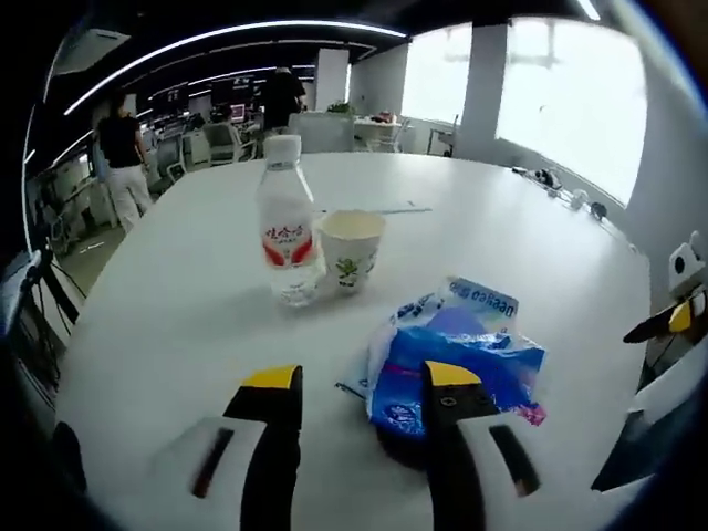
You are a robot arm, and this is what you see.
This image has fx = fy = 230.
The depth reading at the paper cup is 9.4 in.
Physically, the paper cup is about 3.8 in in length.
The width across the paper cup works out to 2.2 in.
